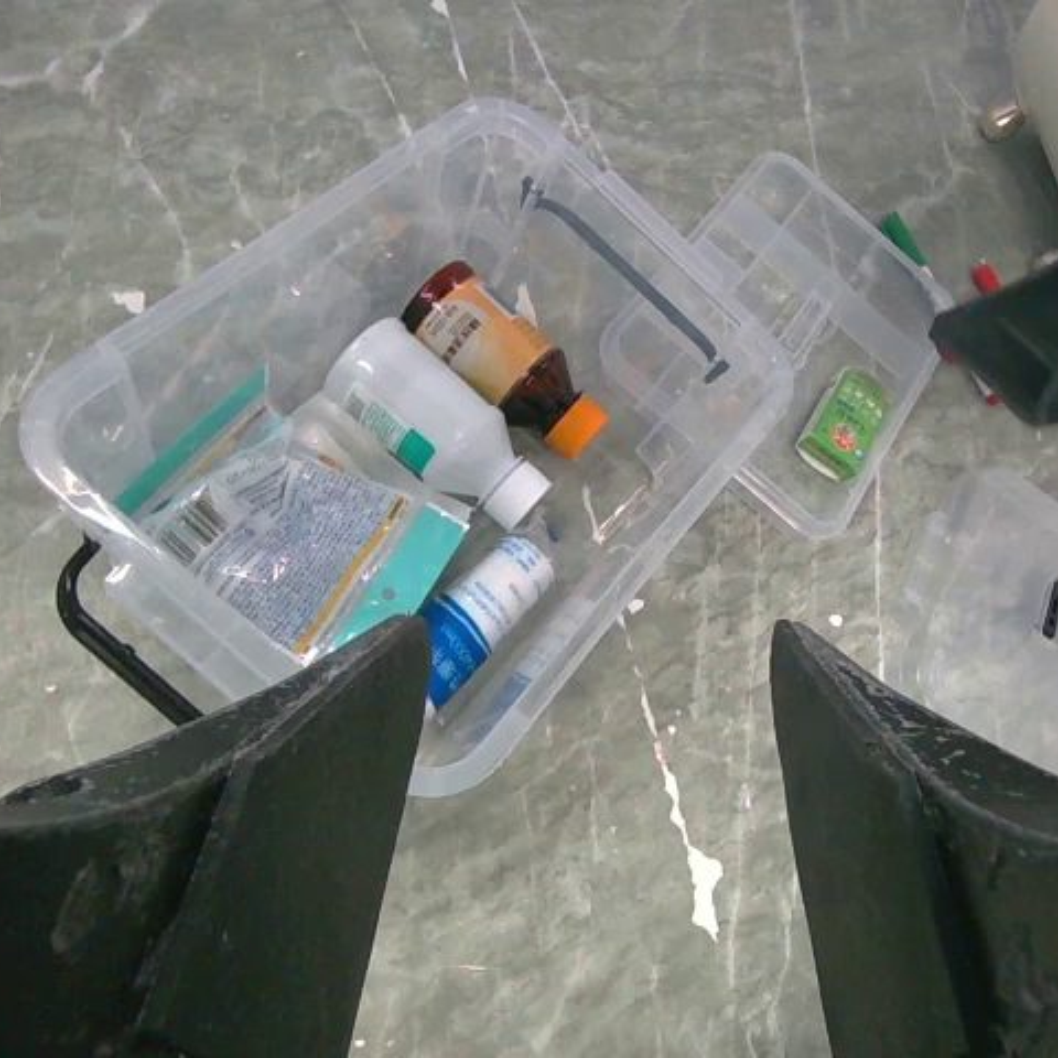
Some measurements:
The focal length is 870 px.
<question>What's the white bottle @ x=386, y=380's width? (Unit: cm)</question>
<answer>4.3 cm.</answer>
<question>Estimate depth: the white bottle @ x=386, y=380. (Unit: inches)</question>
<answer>14.1 in.</answer>
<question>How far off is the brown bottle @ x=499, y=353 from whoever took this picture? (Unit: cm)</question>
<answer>38.0 cm.</answer>
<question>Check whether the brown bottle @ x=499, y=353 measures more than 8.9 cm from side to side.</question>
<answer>No.</answer>
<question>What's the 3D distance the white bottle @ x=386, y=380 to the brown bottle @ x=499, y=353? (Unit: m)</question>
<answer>0.051 m.</answer>
